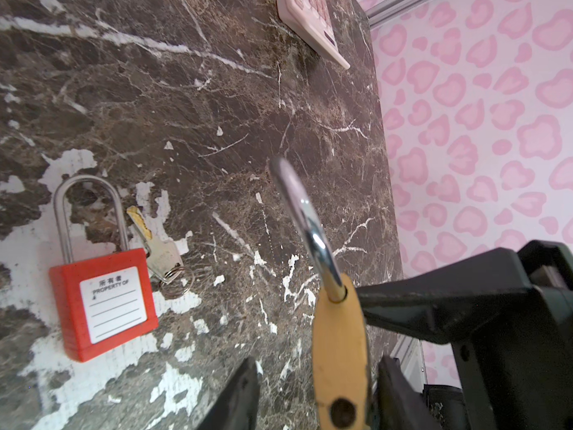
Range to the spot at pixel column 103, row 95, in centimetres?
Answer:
That's 18.6cm.
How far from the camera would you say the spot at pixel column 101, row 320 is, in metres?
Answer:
Maybe 0.154m.
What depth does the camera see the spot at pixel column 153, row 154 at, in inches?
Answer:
Close to 8.1in.
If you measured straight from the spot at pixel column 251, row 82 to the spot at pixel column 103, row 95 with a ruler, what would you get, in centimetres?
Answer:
That's roughly 14.7cm.
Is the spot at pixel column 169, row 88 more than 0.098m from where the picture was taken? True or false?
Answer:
true
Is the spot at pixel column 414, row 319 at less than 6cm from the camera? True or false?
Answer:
false
